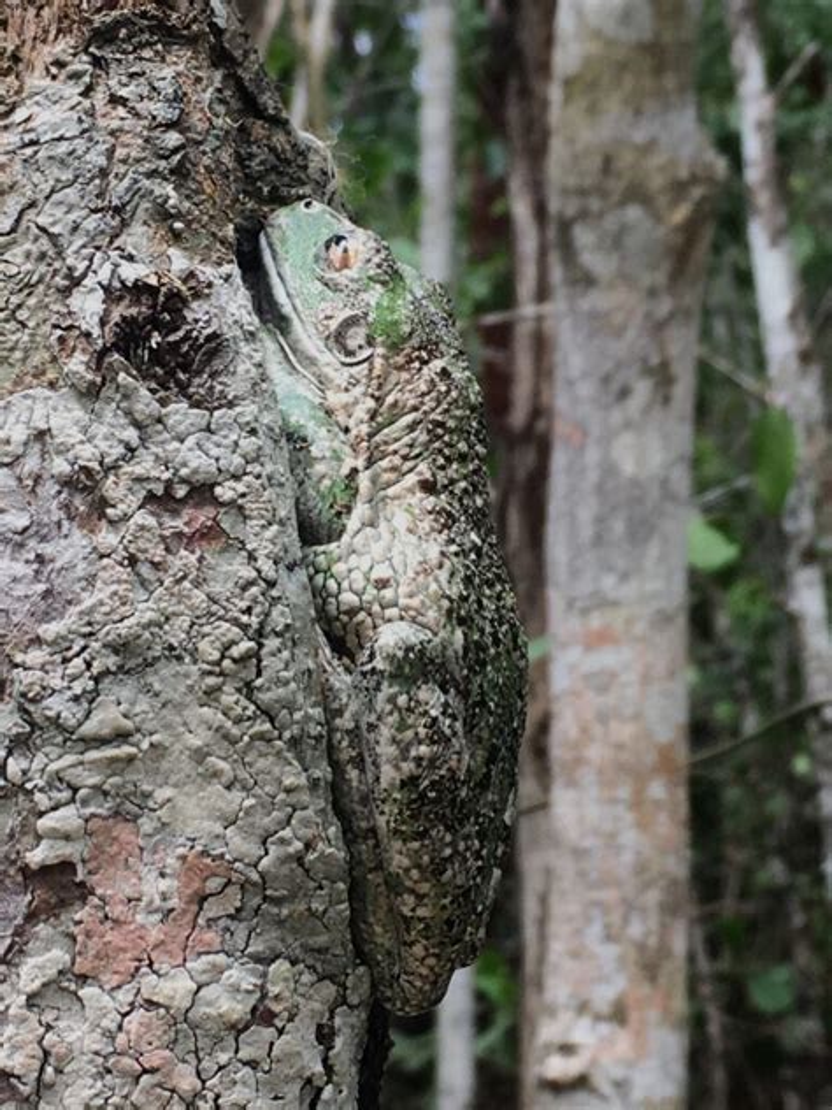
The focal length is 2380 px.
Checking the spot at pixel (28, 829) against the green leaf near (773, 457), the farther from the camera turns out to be the green leaf near (773, 457).
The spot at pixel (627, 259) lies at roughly 110.2 centimetres from the camera.
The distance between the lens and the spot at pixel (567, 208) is 111.6 centimetres.
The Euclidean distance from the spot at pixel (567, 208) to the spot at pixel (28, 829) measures 64.4 centimetres.
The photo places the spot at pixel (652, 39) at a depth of 108.5 centimetres.
